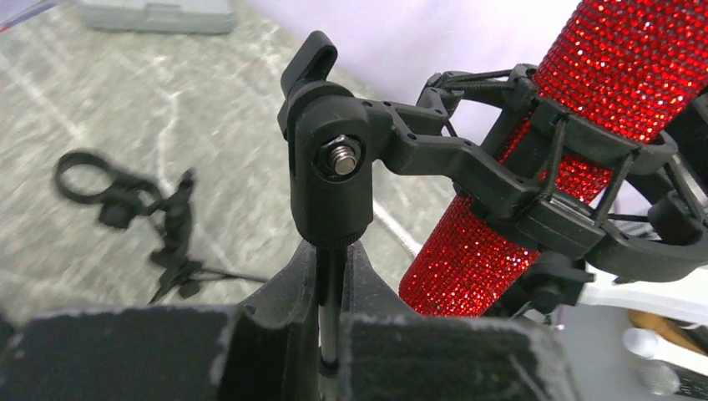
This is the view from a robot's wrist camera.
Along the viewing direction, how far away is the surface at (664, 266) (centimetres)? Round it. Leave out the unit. 10
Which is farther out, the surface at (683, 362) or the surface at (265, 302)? surface at (683, 362)
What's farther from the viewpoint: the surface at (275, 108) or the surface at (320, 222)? surface at (275, 108)
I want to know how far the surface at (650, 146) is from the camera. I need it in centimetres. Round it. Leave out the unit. 10
